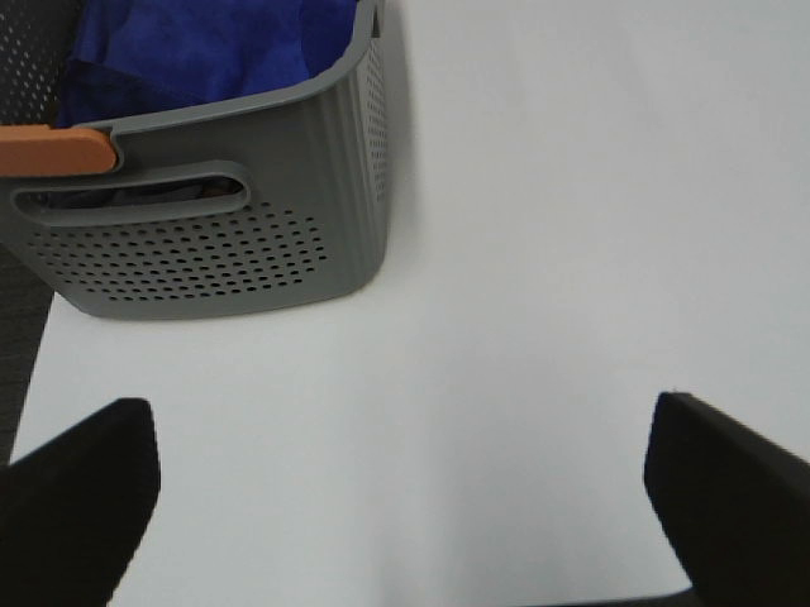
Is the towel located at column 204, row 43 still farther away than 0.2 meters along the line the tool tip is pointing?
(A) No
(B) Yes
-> B
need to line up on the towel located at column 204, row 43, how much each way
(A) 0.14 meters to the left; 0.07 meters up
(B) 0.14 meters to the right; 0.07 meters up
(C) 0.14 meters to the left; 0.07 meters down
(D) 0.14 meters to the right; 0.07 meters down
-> A
